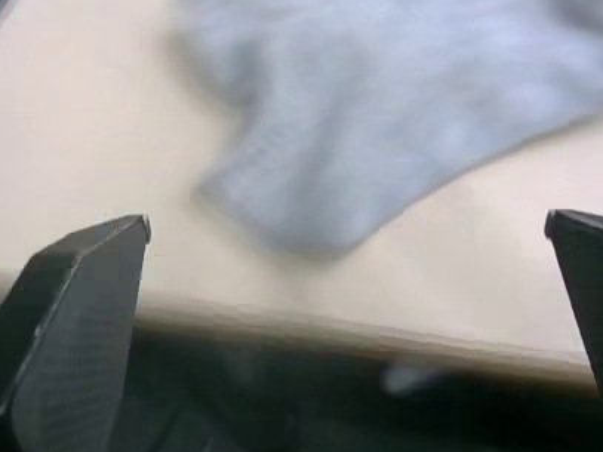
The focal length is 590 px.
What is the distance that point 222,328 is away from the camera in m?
0.179

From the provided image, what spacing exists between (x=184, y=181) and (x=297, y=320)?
6.0 centimetres

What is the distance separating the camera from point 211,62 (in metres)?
0.221

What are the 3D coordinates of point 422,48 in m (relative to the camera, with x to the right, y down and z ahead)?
(0.044, -0.065, 0.211)

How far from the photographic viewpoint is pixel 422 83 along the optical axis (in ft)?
0.661

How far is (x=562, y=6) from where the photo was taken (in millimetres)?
218

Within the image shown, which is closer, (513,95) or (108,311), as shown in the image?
(108,311)

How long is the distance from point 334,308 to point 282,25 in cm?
11.9

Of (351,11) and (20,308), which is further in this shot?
(351,11)

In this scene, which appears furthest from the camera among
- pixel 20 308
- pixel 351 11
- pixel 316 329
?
pixel 351 11

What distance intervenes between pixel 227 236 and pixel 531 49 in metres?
0.128

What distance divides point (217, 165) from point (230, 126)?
0.056ft

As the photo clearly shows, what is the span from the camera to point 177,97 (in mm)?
213

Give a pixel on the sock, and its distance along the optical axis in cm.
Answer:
(433,68), 20.5 cm

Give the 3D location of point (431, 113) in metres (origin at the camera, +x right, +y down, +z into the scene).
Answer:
(0.043, -0.038, 0.194)

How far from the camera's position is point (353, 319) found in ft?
0.545

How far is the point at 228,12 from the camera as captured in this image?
235 mm

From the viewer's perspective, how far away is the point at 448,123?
19.1 centimetres
